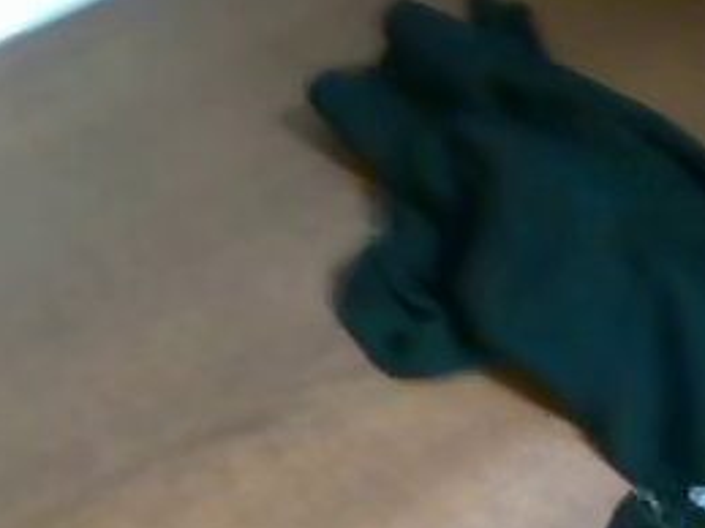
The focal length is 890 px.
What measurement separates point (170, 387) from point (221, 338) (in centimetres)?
3.5

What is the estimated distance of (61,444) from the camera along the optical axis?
39.1cm

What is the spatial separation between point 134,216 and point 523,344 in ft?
0.757

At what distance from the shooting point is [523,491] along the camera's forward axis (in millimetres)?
362

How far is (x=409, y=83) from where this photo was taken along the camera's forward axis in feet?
1.622

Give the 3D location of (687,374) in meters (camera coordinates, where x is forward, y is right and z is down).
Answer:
(0.361, 0.122, 0.040)

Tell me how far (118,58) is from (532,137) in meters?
0.308

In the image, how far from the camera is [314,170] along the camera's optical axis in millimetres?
501

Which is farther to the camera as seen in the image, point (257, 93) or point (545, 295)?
point (257, 93)

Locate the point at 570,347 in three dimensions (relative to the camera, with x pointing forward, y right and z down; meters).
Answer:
(0.373, 0.084, 0.032)

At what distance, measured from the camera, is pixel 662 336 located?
37.0cm

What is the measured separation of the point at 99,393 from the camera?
0.410 meters

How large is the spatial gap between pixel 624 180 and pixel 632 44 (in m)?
0.165

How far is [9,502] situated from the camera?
0.374 m

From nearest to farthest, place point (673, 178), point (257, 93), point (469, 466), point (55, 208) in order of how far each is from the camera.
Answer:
point (469, 466) < point (673, 178) < point (55, 208) < point (257, 93)

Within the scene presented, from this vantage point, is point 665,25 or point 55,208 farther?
point 665,25

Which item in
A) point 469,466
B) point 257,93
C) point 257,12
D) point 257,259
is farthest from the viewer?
point 257,12

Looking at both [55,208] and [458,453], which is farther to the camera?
[55,208]

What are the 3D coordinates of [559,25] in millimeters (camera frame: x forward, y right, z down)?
(570, 126, -149)

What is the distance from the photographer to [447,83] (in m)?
0.474

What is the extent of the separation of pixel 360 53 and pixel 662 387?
30.1 cm

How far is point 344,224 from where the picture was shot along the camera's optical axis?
469 millimetres

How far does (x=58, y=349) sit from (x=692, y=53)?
39.1 centimetres
